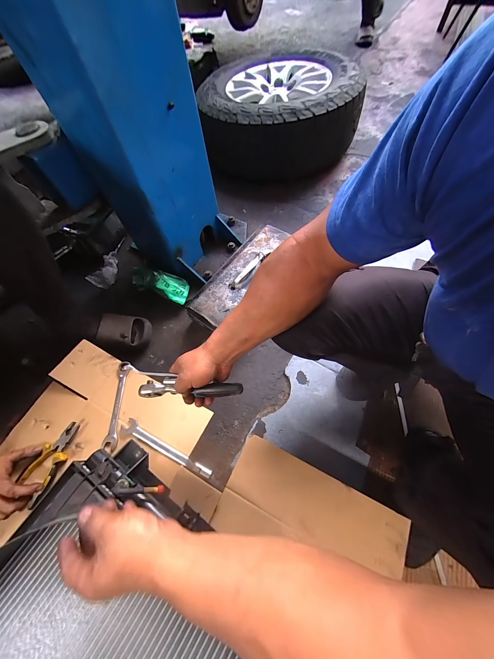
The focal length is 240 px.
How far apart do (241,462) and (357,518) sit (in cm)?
25.0

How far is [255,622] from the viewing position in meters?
0.205

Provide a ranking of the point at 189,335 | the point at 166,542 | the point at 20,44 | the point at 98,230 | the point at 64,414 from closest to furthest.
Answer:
the point at 166,542 < the point at 20,44 < the point at 64,414 < the point at 189,335 < the point at 98,230

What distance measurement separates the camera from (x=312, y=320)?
409 mm

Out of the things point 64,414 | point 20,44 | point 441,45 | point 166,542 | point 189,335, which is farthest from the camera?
point 441,45

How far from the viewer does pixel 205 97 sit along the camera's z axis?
1003mm

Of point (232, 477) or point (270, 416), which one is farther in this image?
point (270, 416)

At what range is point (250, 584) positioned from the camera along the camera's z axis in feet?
0.739

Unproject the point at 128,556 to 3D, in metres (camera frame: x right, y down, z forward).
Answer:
(-0.121, 0.231, 0.244)

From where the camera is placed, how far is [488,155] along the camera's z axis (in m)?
0.147

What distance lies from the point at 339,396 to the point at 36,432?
2.536 ft

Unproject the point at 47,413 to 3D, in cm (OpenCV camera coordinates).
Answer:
(-49.9, 21.0, 59.8)

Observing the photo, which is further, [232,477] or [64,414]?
[64,414]

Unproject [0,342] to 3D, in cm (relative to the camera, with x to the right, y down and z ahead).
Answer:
(-79.9, 4.2, 77.8)

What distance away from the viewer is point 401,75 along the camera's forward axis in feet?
5.017

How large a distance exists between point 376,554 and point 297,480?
0.593 ft

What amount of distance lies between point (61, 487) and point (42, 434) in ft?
0.585

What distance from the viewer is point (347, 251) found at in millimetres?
277

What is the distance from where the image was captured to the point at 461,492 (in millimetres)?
333

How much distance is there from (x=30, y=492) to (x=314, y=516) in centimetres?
58.0

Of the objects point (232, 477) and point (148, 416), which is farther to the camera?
point (148, 416)

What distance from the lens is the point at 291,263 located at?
329 mm

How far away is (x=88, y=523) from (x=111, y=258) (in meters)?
0.862
